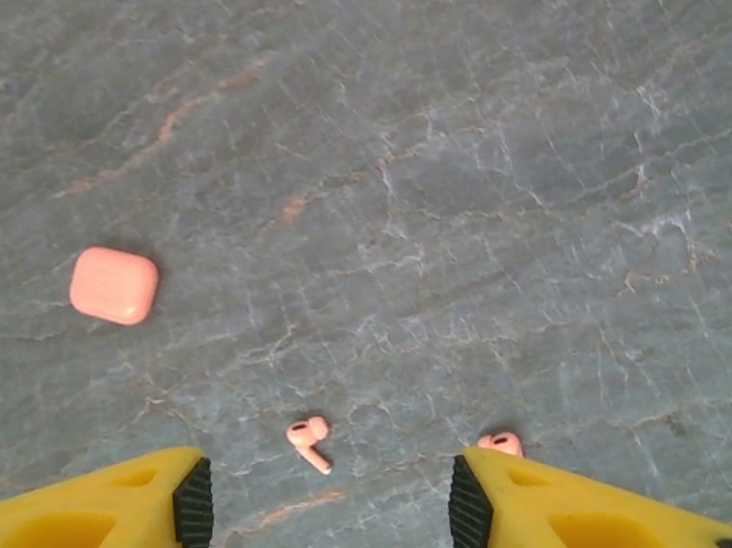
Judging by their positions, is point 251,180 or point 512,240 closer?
point 512,240

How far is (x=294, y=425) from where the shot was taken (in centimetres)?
33.6

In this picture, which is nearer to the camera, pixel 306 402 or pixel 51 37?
pixel 306 402

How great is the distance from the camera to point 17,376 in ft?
1.322

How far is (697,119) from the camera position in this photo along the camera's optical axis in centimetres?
31.7

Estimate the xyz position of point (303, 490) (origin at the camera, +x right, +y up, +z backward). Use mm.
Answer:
(-36, -123, -343)

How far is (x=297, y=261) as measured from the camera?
36.2 cm

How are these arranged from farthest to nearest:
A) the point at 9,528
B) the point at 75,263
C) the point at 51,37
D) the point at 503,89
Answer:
1. the point at 51,37
2. the point at 75,263
3. the point at 503,89
4. the point at 9,528

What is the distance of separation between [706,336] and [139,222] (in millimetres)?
339

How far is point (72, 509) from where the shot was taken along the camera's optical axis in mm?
70

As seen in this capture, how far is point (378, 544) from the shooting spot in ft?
1.079

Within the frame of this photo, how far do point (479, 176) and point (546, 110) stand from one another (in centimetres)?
5.2

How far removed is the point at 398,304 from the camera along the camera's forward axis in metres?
0.343

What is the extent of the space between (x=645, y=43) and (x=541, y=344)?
173 millimetres

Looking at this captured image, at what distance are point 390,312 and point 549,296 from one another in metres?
0.086

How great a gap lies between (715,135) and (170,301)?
1.069ft

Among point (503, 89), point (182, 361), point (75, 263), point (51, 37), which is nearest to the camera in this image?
point (503, 89)

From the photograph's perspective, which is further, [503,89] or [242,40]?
[242,40]

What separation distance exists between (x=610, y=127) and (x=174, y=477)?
1.027ft

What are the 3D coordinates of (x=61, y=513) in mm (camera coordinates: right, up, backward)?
(-36, -29, -70)

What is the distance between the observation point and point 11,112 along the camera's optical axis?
0.437 meters

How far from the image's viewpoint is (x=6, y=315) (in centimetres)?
41.2

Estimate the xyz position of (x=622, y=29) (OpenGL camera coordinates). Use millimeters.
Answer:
(142, 135, -332)
